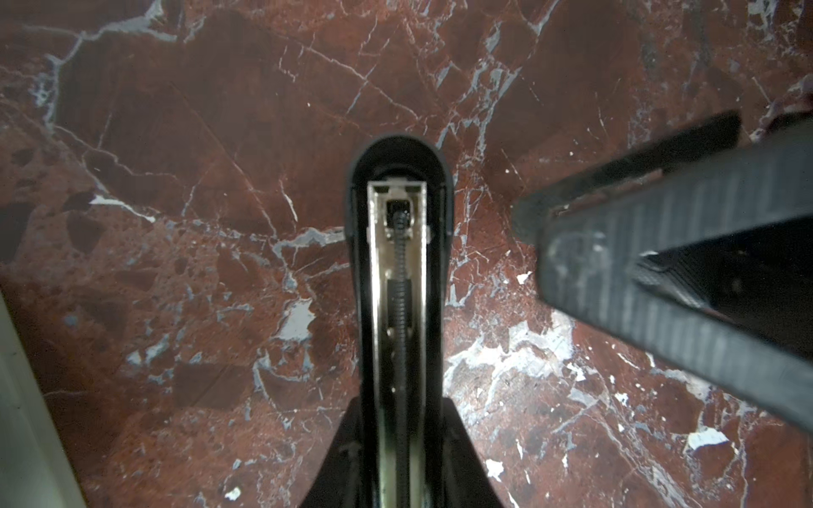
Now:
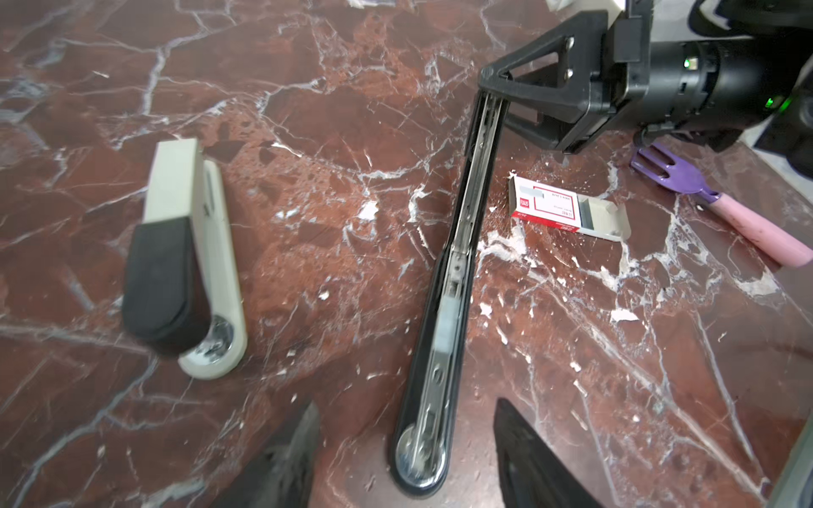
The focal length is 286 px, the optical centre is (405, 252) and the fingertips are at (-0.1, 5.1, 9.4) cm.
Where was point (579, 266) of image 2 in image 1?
[654, 366]
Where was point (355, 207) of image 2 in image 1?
[272, 318]
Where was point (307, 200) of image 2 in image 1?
[181, 318]
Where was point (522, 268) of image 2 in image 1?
[562, 385]
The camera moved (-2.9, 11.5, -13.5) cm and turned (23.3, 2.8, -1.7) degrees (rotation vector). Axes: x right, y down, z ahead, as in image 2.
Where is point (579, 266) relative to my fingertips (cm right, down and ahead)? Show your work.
In image 1: (654, 366)
Lens distortion: small
With the camera's turn undone = (654, 366) rotated by (-23.3, -2.8, 1.7) degrees = (696, 537)
Disparity in y = 537 - 266 = 271 px
Pixels from centre = 537 - 252 = 285 px
Depth = (focal length * move down - pixels from centre * move ahead) / disparity = (286 * 11.5 - 285 * (-13.5)) / 271 = (3289 - (-3847.5)) / 271 = 7136.5 / 271 = 26.3 cm
Right of the camera = (x - centre x) * depth / focal length = (579 - 405) * 26.3 / 286 = 16.0 cm
Down from the camera = (y - centre y) * depth / focal length = (266 - 252) * 26.3 / 286 = 1.3 cm
Offset = (right, down, depth) - fingertips = (16.0, 1.3, 26.3) - (-0.1, 5.1, 9.4) = (16.1, -3.8, 16.9) cm
Between the fingers? no
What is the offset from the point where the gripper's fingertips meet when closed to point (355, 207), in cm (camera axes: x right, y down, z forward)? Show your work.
In image 1: (272, 318)
Lens distortion: small
With the camera's turn undone = (272, 318) rotated by (-23.3, -2.8, 1.7) degrees = (220, 461)
Disparity in y = 461 - 207 = 254 px
Pixels from centre = 461 - 252 = 209 px
Depth = (focal length * move down - pixels from centre * move ahead) / disparity = (286 * 11.5 - 209 * (-13.5)) / 254 = (3289 - (-2821.5)) / 254 = 6110.5 / 254 = 24.1 cm
Right of the camera ≈ -4.2 cm
Down from the camera ≈ -3.6 cm
Offset = (right, down, depth) - fingertips = (-4.2, -3.6, 24.1) - (-0.1, 5.1, 9.4) = (-4.1, -8.7, 14.7) cm
Between the fingers? no
